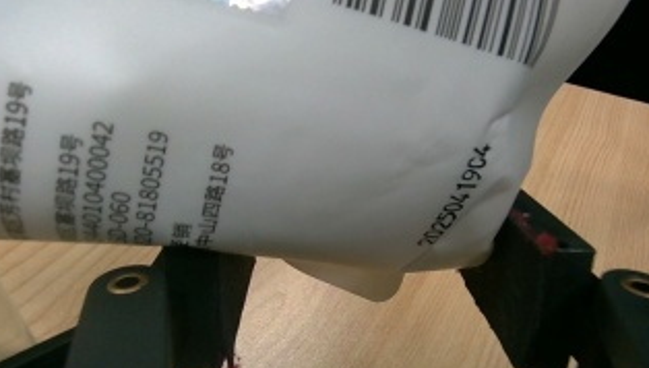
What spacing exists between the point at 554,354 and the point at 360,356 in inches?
3.69

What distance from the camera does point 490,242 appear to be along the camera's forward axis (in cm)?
7.2

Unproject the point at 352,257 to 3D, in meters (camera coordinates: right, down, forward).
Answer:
(0.004, 0.010, 0.064)

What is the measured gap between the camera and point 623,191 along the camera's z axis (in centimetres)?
24.1

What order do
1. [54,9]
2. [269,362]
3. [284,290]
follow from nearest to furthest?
[54,9]
[269,362]
[284,290]

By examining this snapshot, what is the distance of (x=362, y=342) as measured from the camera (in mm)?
159

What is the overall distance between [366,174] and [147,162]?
0.026 m

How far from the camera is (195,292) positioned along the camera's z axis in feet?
0.207

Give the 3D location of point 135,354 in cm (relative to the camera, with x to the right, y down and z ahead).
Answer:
(-2.0, 1.8, 4.7)

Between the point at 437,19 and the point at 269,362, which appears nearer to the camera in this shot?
the point at 437,19

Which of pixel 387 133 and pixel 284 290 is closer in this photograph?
pixel 387 133

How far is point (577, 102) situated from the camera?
31.6 cm

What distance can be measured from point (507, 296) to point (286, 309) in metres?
0.109

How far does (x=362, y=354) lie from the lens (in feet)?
0.512

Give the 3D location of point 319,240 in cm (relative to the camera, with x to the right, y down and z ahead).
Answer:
(-0.1, 0.8, 6.0)

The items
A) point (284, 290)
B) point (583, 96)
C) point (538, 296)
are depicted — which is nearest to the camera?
point (538, 296)

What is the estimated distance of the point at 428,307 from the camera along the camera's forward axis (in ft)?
0.568

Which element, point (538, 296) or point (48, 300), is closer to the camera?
point (538, 296)

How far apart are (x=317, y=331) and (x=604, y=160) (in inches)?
8.03

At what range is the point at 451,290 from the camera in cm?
18.0

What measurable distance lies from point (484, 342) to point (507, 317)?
0.323 feet

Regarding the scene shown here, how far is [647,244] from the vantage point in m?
0.209
